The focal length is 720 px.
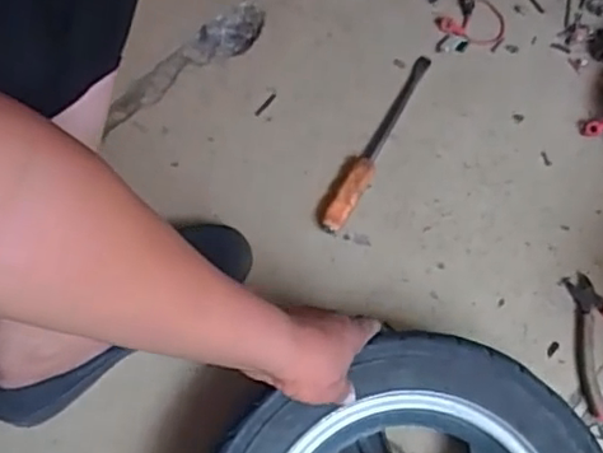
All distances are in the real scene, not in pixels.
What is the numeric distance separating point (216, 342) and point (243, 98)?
43.9 cm

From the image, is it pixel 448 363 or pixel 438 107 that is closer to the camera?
pixel 448 363

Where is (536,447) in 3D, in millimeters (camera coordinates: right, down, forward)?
(199, 188, 602)

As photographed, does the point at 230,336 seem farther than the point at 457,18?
No

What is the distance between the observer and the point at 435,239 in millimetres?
769

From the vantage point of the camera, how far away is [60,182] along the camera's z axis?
352 millimetres

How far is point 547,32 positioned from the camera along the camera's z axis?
2.772 ft

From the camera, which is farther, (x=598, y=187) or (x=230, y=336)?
(x=598, y=187)

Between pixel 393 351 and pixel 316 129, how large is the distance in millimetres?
298

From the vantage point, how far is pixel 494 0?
0.864 m

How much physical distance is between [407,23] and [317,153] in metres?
0.206

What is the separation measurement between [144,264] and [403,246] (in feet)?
1.364

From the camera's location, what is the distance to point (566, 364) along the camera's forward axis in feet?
2.362

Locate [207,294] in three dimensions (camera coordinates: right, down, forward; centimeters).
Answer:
(-5.4, 4.0, 43.7)

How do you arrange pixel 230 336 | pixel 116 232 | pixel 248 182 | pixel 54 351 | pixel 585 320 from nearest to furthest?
pixel 116 232 → pixel 230 336 → pixel 54 351 → pixel 585 320 → pixel 248 182

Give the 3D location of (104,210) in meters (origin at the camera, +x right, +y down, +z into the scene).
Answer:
(-0.097, -0.008, 0.374)

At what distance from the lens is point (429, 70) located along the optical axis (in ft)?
2.747

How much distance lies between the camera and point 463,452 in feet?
2.239

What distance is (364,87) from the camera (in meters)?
0.842

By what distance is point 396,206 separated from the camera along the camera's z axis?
78.3cm

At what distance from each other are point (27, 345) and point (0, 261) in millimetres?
288

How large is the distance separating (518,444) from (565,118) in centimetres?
38.9

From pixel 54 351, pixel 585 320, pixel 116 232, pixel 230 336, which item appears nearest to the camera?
pixel 116 232
